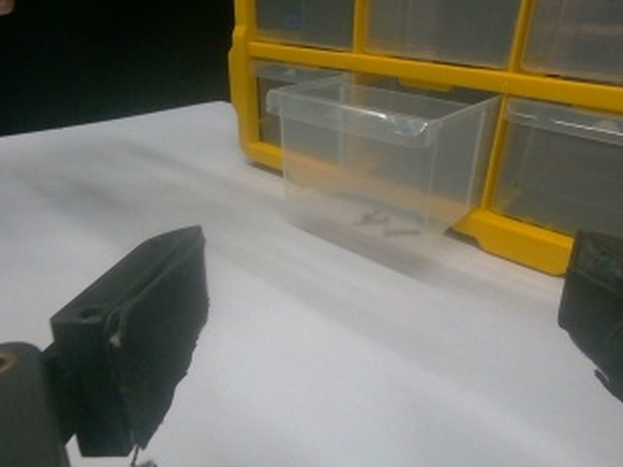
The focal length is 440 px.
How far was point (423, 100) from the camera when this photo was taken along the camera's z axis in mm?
288

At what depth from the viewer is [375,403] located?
0.194 m

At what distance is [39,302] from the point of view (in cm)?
26.3

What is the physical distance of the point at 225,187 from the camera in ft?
1.338

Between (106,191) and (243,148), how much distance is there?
13.5 centimetres

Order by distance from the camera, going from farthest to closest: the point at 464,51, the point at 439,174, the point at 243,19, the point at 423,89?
the point at 243,19
the point at 423,89
the point at 464,51
the point at 439,174

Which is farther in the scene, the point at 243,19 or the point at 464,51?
the point at 243,19

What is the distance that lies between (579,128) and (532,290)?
0.100m

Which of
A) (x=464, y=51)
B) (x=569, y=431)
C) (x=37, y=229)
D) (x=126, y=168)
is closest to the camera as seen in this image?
(x=569, y=431)

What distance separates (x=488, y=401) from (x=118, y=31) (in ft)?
2.076

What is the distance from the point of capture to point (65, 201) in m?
0.383

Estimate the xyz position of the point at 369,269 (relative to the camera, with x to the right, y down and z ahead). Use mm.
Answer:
(38, 24, 288)

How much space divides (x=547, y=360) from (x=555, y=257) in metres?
0.086

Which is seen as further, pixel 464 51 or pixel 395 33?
pixel 395 33

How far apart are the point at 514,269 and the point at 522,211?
0.132 feet

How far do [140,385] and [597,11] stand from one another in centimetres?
27.8

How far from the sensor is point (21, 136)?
1.775 feet

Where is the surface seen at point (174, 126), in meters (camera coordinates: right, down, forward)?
(-0.176, -0.139, 0.580)

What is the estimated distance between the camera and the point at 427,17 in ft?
0.961

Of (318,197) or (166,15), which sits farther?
(166,15)

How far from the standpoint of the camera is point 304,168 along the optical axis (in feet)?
0.971

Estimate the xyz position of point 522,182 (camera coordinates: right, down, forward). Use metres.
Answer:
(0.140, -0.033, 0.282)

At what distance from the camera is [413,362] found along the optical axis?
214 millimetres
